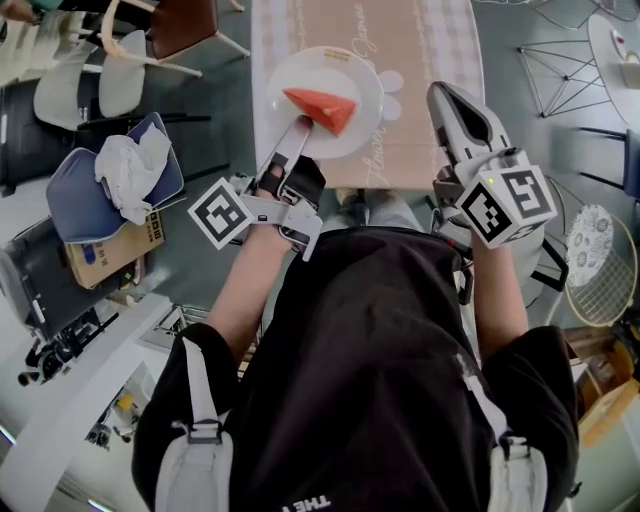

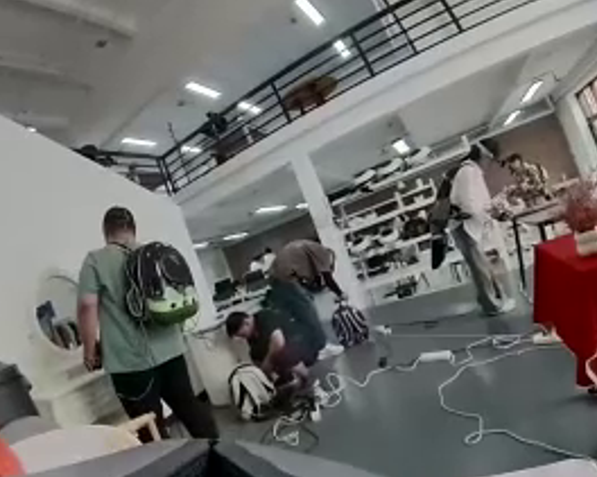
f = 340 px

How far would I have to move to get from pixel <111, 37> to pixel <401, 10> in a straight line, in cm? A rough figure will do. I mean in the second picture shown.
499 cm
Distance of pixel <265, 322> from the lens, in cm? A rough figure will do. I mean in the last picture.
Roughly 258 cm from the viewpoint.
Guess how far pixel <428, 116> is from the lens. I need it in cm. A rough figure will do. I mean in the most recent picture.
About 503 cm.
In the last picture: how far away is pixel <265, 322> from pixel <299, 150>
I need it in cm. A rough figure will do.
Close to 307 cm.
